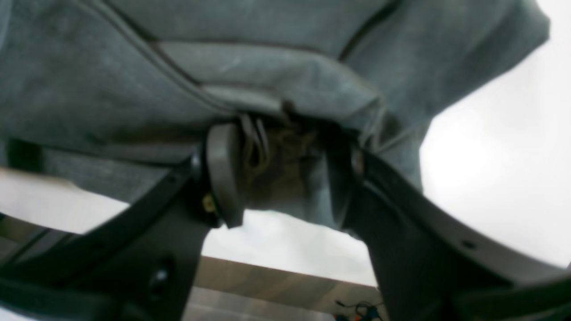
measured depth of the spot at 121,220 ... 2.5 in
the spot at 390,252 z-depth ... 2.9 in
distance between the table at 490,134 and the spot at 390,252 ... 3.2 in
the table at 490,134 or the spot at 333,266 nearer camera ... the table at 490,134
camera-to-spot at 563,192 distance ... 4.7 in
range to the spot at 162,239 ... 2.7 in
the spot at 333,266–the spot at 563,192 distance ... 4.9 in
